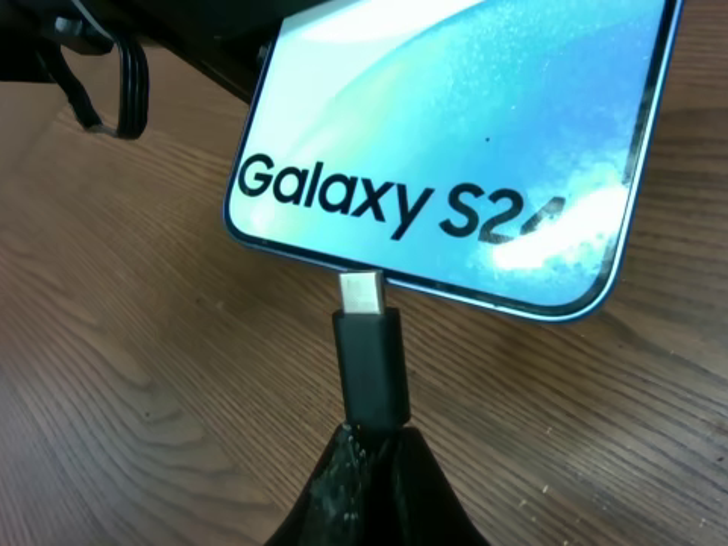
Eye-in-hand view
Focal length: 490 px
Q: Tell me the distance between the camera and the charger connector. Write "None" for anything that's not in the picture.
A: about 8.7 centimeters
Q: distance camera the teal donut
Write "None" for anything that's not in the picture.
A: None
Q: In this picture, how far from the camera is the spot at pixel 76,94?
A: about 20.1 centimeters
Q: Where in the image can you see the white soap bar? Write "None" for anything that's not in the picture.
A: None
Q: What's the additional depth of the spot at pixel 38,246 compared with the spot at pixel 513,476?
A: about 31.2 centimeters
